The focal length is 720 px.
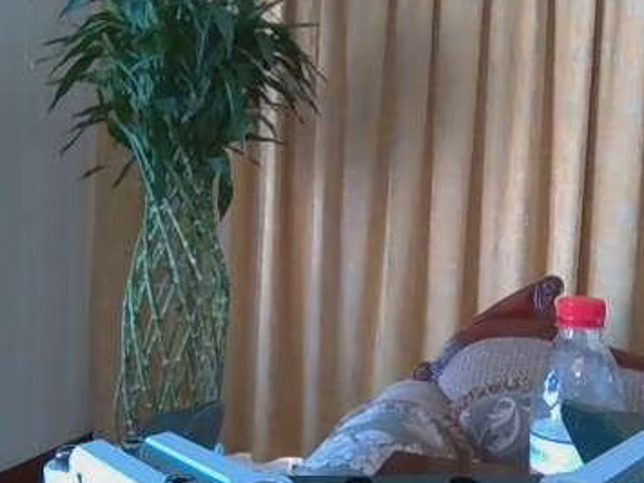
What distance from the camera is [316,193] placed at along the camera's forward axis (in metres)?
2.611

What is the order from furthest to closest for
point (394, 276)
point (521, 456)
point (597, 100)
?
point (394, 276)
point (597, 100)
point (521, 456)

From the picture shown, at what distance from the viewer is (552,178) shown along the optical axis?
2340 millimetres

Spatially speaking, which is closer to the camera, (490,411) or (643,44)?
(490,411)

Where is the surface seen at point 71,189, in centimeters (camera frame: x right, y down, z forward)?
(-96.2, -19.9, 280.7)

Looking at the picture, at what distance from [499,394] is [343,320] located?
3.417ft

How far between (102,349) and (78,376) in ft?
0.454

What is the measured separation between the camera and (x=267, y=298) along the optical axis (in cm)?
266.2

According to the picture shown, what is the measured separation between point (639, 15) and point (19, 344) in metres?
2.382

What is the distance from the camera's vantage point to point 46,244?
2.701 metres

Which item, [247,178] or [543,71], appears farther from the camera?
[247,178]

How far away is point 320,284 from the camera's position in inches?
102.66

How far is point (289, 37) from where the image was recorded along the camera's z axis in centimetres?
209.2

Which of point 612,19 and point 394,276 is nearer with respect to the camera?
point 612,19

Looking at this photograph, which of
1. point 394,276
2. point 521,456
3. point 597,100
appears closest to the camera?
point 521,456

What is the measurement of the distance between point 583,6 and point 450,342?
119.8cm

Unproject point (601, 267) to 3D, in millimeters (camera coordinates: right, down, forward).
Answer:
(911, 86, 2279)

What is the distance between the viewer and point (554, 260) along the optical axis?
7.668ft

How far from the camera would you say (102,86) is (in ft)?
6.630

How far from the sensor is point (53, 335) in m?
2.757

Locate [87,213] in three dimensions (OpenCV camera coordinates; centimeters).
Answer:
(-93.1, -11.1, 290.3)

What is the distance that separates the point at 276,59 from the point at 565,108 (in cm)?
95.4

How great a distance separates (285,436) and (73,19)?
175.5 cm
